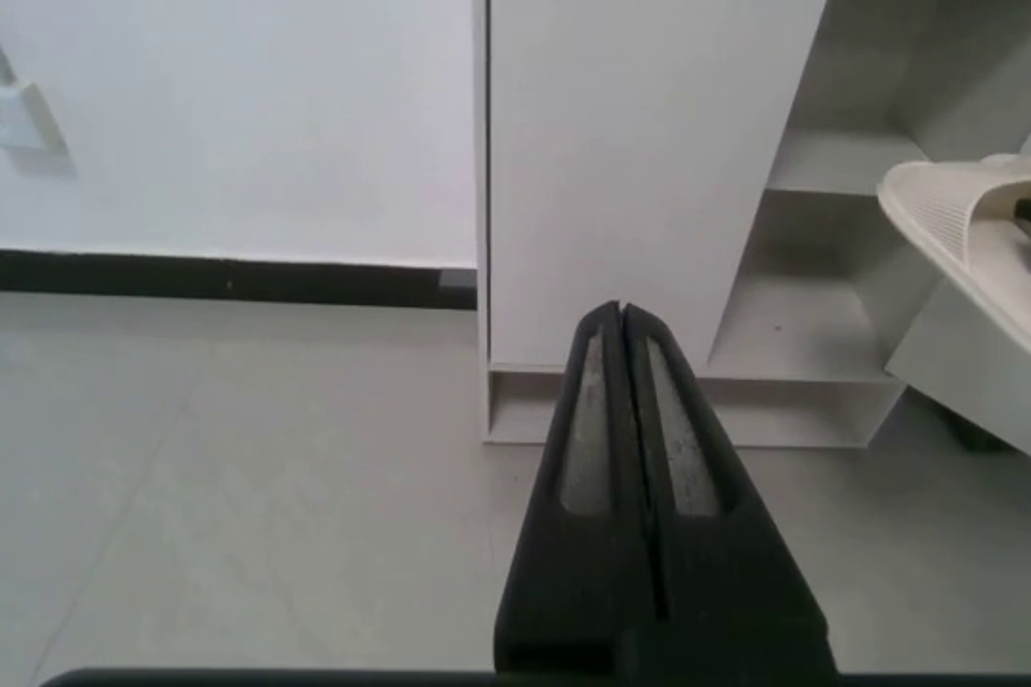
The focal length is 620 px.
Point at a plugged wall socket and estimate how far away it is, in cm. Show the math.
Pixel: (6, 111)
Endpoints: (12, 84), (12, 147)
Apparent size = 147 − 84 = 63 px
Actual size ≈ 7.8 cm
Depth = focal length × actual size ÷ apparent size = 620 × 7.8 ÷ 63 = 76.8 cm
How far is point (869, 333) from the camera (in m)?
0.84
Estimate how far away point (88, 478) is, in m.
0.74
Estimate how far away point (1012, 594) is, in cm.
75.6
